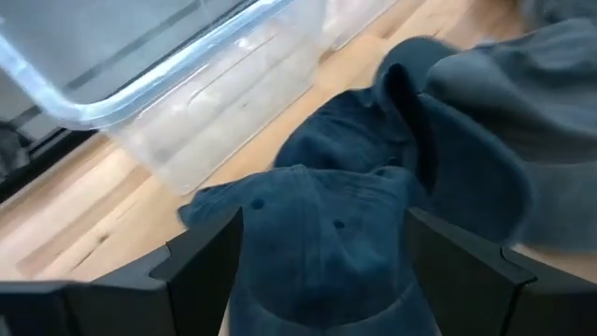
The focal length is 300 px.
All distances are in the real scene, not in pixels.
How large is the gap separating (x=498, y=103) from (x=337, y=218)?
0.163m

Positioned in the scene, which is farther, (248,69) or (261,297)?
(248,69)

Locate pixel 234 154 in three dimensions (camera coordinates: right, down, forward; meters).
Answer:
(-0.070, -0.014, 0.330)

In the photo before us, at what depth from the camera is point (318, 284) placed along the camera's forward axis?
190 mm

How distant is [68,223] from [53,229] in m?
0.014

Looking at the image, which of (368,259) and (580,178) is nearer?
(368,259)

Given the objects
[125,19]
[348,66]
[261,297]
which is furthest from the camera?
[348,66]

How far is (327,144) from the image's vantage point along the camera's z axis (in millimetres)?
307

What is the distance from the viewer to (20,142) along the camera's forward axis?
0.327 metres

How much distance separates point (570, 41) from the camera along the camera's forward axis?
0.993 feet

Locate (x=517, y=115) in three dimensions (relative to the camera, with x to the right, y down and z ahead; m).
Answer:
(0.176, -0.042, 0.240)

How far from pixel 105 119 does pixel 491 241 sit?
295 mm

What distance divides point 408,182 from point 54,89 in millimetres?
252

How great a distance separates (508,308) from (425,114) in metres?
0.219

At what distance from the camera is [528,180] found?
0.230m

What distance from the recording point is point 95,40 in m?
0.290

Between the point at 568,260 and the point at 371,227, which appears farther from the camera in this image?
the point at 568,260

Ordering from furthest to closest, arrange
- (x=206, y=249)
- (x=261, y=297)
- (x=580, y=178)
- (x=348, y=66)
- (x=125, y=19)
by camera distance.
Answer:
(x=348, y=66) → (x=125, y=19) → (x=580, y=178) → (x=261, y=297) → (x=206, y=249)

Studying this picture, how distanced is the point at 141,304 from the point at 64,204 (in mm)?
327

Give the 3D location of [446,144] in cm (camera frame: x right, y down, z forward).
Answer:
(12.6, -2.0, 25.7)

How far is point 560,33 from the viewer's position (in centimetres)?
32.2

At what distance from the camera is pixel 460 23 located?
446 millimetres

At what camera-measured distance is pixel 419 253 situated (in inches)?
3.74
